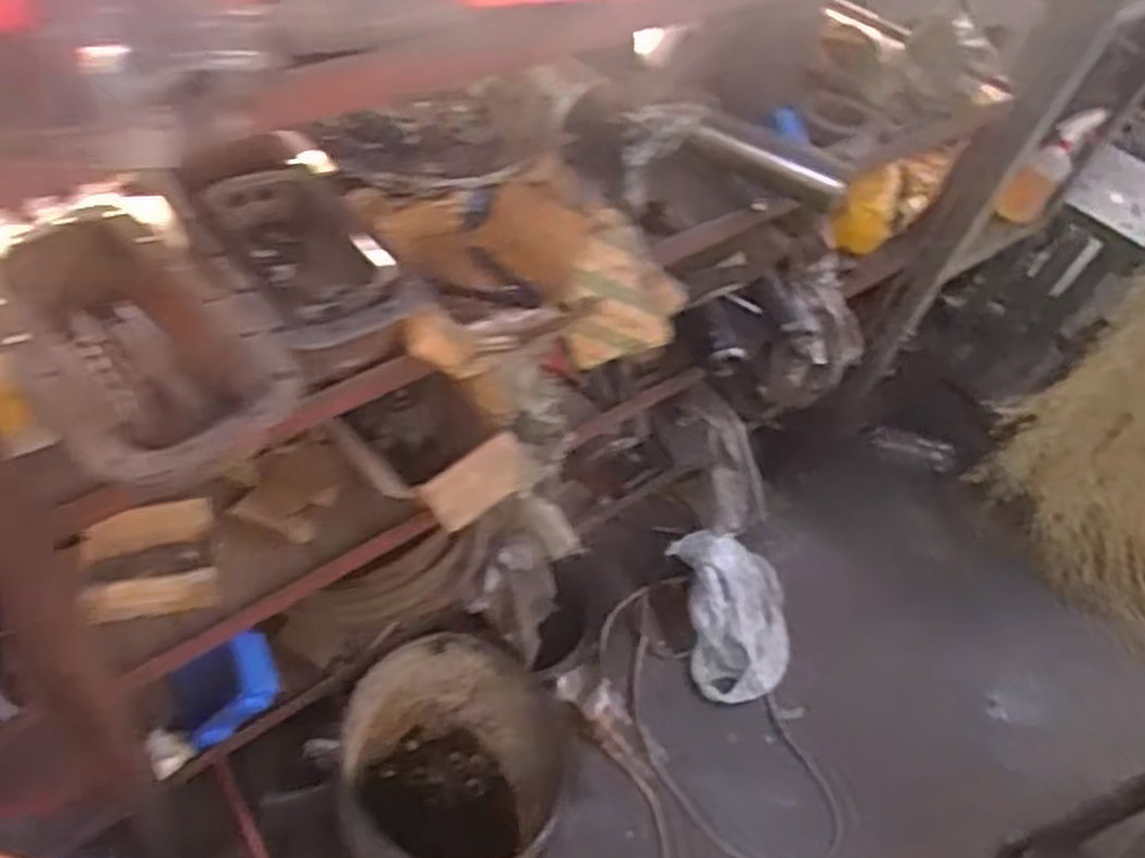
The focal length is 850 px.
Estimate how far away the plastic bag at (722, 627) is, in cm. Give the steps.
Edges: (707, 529), (741, 704)
Physical size ≈ 33.5 cm
Apparent size = sqrt((741 - 707)^2 + (704 - 529)^2) = 178 px
Distance = focal length * physical size / apparent size = 850 * 33.5 / 178 = 160.0 cm
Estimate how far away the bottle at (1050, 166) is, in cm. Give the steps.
Edges: (1093, 109), (1008, 223)
Physical size ≈ 25.5 cm
Apparent size = sqrt((1093 - 1008)^2 + (223 - 109)^2) = 142 px
Distance = focal length * physical size / apparent size = 850 * 25.5 / 142 = 152.6 cm
